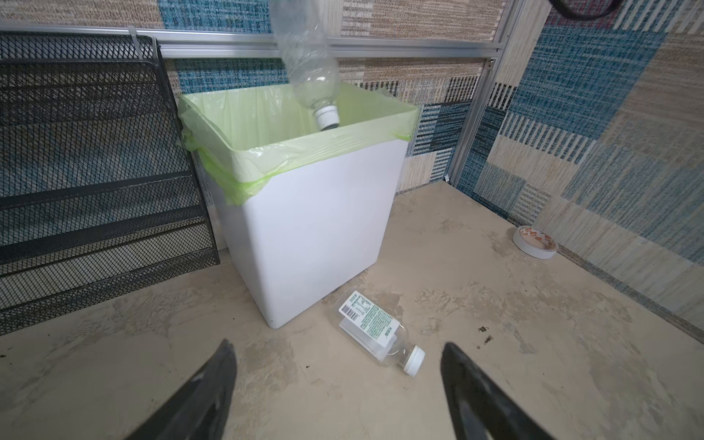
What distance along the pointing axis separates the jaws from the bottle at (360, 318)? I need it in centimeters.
Looks like 23.1 centimeters.
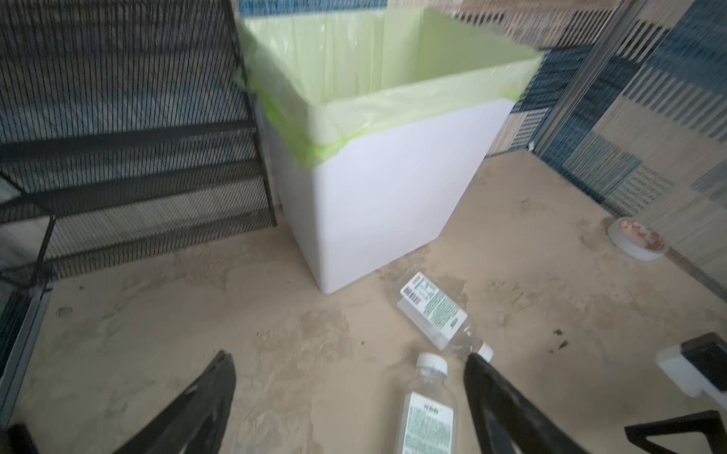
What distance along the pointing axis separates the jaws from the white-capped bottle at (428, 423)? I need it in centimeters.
Looks like 10.3 centimeters.
